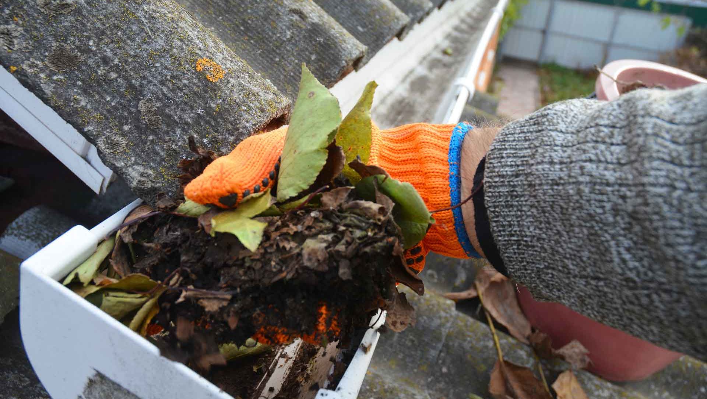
<question>What's the distance from my viewpoint to the black wristband at 484,221 in meters? Roughly is fine. Number only.</question>
<answer>0.38</answer>
<question>Which is nearer to us in this shot, the green leaf at 307,136 or the orange knitted glove at 387,153?</question>
<answer>green leaf</answer>
<question>From where this photo was taken, how far away is the spot at 39,113 in meters? Roughly is fine. Number only.</question>
<answer>0.38</answer>
<question>If I'm looking through this camera, how far away is the spot at 279,276 in meters? Roughly is fine. Number only.</question>
<answer>0.32</answer>
<question>Find the depth of the spot at 246,296. (in meters) Roughly is fine. Number only.</question>
<answer>0.33</answer>
<question>distance from camera to the spot at 290,180 in meters? Roughly is fine. Number only.</question>
<answer>0.35</answer>
<question>need distance the black wristband at 484,221 to the orange knitted glove at 387,153
(in meters) Roughly is fine. Number only.</question>
<answer>0.08</answer>
<question>Now find how far the spot at 279,276 is from the green leaf at 307,136. (in meters) Roughly is fine. Number only.</question>
<answer>0.08</answer>
